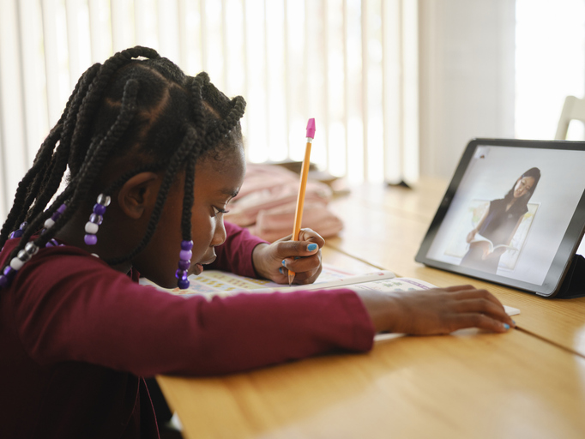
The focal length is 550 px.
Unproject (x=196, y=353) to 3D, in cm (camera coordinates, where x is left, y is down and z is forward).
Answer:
(9, 13, 53)

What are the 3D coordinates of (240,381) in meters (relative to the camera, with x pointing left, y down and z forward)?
(0.05, 0.16, 0.54)

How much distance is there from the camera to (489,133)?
9.96 ft

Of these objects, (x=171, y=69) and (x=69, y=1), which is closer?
(x=171, y=69)

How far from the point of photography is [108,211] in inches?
28.6

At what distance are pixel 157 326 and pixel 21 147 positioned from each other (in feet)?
6.73

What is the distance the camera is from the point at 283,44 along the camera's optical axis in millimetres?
2588

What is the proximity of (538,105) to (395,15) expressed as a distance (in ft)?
3.25

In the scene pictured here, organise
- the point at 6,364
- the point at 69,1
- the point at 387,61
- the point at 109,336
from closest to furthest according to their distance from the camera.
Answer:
the point at 109,336 → the point at 6,364 → the point at 69,1 → the point at 387,61

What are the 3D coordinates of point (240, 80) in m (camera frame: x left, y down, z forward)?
(0.24, -0.65, 2.57)

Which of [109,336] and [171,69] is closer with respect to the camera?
[109,336]

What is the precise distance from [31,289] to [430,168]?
2602 mm

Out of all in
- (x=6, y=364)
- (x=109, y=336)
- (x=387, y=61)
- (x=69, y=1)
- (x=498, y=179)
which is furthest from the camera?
(x=387, y=61)

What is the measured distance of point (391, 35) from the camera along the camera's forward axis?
2760 millimetres

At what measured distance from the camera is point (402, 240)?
4.20ft

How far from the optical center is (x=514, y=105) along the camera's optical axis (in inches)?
119

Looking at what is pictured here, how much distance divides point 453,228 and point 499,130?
7.41ft

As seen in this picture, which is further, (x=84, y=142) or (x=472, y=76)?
(x=472, y=76)

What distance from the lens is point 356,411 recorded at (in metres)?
0.48

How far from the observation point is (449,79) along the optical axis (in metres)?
2.93

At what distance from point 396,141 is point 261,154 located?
0.70m

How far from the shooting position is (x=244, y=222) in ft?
4.63

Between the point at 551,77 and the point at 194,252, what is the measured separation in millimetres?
2851
